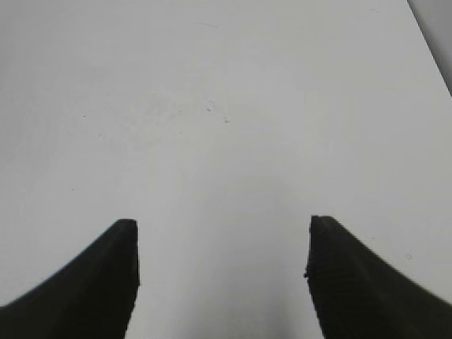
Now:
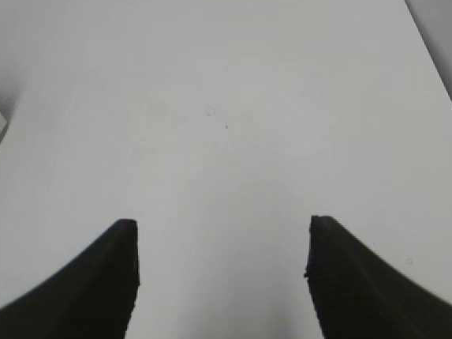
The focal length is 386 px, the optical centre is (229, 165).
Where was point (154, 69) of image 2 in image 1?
[153, 65]
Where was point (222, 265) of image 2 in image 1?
[221, 260]
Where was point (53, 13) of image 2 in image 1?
[52, 9]
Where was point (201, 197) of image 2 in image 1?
[200, 193]
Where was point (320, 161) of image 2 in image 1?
[319, 157]
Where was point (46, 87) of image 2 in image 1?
[45, 83]
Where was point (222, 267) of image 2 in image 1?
[220, 262]
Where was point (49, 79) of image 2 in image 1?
[48, 75]
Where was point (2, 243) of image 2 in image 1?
[2, 238]
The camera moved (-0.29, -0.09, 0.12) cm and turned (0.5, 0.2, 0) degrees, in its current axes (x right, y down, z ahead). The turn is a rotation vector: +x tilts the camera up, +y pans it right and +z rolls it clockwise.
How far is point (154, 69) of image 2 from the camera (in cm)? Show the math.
Same point in image 1: (153, 65)
Lens distortion: small
Without the rotation = (153, 65) rotated by (-0.5, -0.2, 0) degrees = (152, 69)
Parallax in x = 152 - 154 = -2 px, too small to triangulate
Depth ≈ 51.8 cm
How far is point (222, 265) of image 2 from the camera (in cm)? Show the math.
Same point in image 1: (221, 260)
Lens distortion: small
Without the rotation = (221, 260) rotated by (-0.5, -0.2, 0) degrees = (220, 264)
Parallax in x = 220 - 222 = -2 px, too small to triangulate
Depth ≈ 36.0 cm
